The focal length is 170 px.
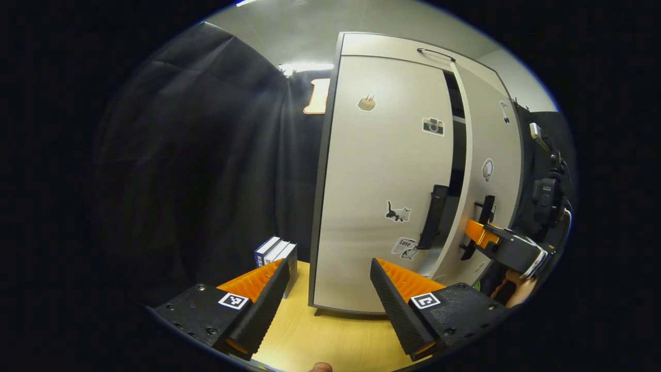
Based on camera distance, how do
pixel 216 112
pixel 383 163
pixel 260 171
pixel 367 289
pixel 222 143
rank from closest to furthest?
pixel 383 163 < pixel 367 289 < pixel 216 112 < pixel 222 143 < pixel 260 171

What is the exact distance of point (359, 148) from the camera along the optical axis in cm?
30.6

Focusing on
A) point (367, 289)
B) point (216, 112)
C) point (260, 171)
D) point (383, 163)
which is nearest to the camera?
point (383, 163)

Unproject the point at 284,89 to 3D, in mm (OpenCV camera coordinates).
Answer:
(-311, -765, 920)

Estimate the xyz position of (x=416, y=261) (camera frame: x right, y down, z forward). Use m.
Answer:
(0.206, 0.197, 0.315)

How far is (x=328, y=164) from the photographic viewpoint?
0.320 metres

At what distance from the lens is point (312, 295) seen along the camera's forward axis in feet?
1.327

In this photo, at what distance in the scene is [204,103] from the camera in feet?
1.382

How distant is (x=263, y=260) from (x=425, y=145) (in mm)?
623

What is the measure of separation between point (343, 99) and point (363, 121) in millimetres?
70

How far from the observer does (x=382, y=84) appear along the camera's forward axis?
0.279 metres

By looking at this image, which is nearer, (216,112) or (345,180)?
(345,180)

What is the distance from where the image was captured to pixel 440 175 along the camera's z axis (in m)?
0.278

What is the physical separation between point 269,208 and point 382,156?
88.6cm

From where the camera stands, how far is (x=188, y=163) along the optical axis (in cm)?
46.5

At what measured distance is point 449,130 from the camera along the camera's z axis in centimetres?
25.9

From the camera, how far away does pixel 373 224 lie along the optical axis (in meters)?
0.321

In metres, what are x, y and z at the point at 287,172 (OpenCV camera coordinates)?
(-0.259, -0.105, 0.998)

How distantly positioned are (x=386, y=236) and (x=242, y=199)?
759 mm

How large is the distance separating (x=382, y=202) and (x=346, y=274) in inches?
8.85

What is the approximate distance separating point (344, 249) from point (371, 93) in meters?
0.389

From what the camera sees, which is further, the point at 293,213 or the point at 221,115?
the point at 293,213
